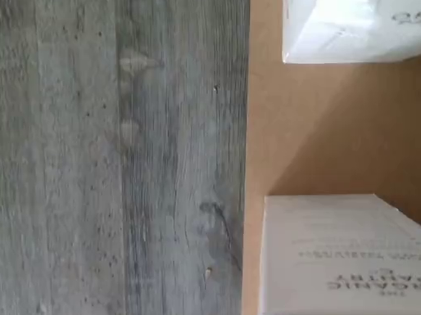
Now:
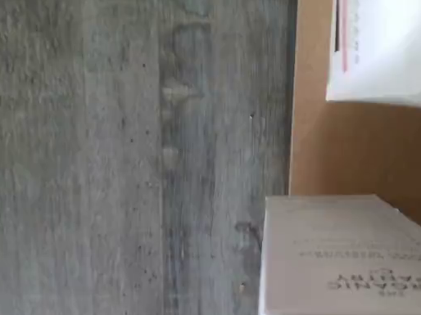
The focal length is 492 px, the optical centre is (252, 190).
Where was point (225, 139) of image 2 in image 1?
[188, 113]
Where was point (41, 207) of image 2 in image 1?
out of view
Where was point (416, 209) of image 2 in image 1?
[383, 181]
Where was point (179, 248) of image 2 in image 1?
[141, 230]
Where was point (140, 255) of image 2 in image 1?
[99, 237]
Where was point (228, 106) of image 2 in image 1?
[190, 78]
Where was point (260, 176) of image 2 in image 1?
[226, 153]
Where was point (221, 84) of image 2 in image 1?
[182, 54]
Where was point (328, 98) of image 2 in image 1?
[283, 59]
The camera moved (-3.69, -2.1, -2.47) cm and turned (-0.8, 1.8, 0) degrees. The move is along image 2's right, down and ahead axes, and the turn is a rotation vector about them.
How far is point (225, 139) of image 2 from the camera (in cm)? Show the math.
Same point in image 1: (188, 113)
Lens distortion: small
With the camera's turn undone = (188, 113) rotated by (0.8, -1.8, 0) degrees = (172, 106)
Parallax in x = 172 - 225 = -53 px
Pixels from centre = 172 - 252 = -80 px
Depth = (focal length · move right - pixels from centre · move ahead) / parallax = (492 · (-3.69) - (-80) · (-2.47)) / (-53) = (-1815.48 - 197.6) / (-53) = -2013.08 / (-53) = 38.0 cm
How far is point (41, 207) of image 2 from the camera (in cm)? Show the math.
Same point in image 1: out of view, so can't triangulate
Estimated depth ≈ 37.9 cm
